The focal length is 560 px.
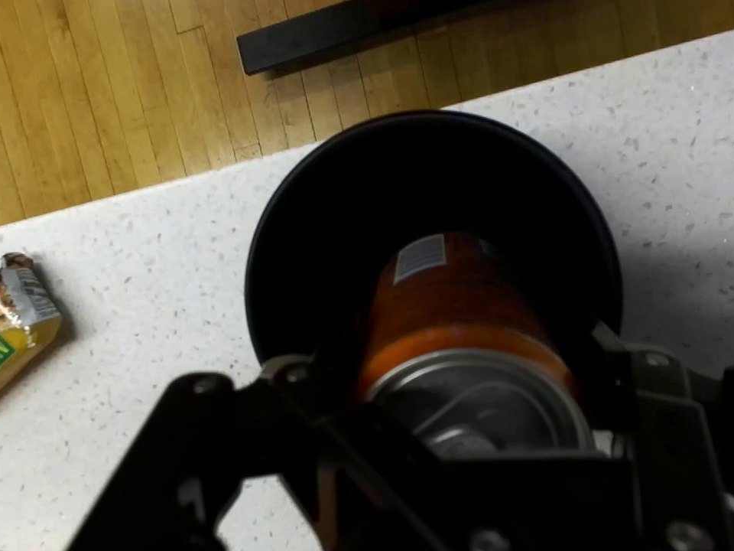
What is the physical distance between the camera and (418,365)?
0.125 meters

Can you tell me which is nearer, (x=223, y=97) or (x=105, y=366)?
(x=105, y=366)

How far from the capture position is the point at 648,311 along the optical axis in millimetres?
239

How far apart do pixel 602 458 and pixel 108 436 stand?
25.6 centimetres

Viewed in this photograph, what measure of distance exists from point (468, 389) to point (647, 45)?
117.1cm

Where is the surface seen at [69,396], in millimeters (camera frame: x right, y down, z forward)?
(-152, 62, 282)

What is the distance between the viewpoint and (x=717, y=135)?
0.748 feet

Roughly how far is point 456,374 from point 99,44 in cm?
137.4

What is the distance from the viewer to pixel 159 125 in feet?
4.050

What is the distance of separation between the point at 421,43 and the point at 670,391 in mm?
1141

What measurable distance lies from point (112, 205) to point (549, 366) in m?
0.223

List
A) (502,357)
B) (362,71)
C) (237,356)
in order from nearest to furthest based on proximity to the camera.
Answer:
(502,357) → (237,356) → (362,71)

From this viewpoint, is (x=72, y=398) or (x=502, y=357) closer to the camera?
(x=502, y=357)

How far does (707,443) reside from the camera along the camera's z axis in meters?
0.091

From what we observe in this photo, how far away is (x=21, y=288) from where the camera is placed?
26.0 cm

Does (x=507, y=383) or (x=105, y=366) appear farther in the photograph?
(x=105, y=366)

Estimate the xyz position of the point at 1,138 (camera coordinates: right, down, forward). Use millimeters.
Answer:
(-864, -322, 1299)

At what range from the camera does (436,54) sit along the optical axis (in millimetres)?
1138

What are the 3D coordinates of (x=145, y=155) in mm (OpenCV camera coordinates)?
(-498, -269, 1248)

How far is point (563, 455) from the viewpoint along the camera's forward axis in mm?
98

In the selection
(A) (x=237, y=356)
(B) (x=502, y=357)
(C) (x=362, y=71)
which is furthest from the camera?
(C) (x=362, y=71)

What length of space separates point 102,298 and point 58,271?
0.027 m

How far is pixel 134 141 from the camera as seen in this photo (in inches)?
49.11
